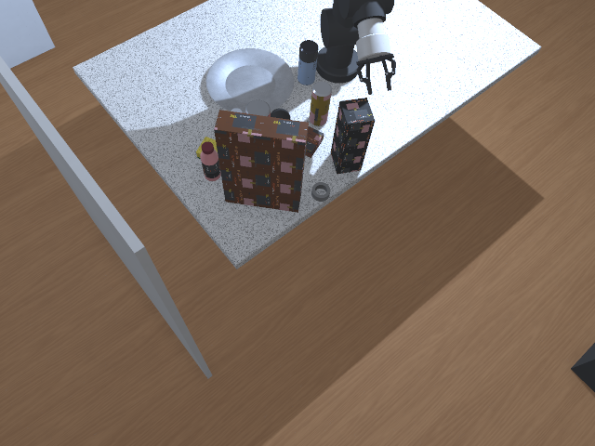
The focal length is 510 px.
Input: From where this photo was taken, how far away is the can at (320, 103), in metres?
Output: Approximately 1.37 m
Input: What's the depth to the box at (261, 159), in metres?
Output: Approximately 1.14 m
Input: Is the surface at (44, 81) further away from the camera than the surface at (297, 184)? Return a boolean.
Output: True
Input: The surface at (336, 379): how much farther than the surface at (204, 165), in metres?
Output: Approximately 0.61 m
